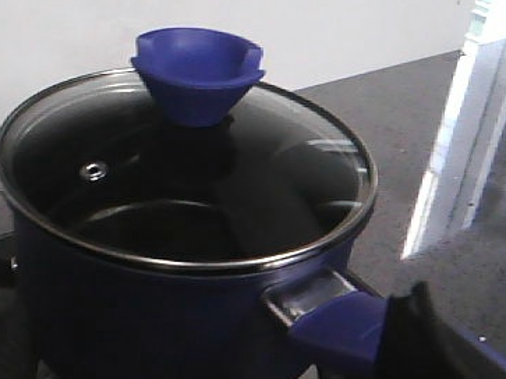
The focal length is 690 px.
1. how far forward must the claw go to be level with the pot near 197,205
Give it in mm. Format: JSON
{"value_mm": 138}
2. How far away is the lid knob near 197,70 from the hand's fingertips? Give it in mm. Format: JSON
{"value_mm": 192}
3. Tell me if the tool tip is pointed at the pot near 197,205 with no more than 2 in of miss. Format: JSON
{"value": true}
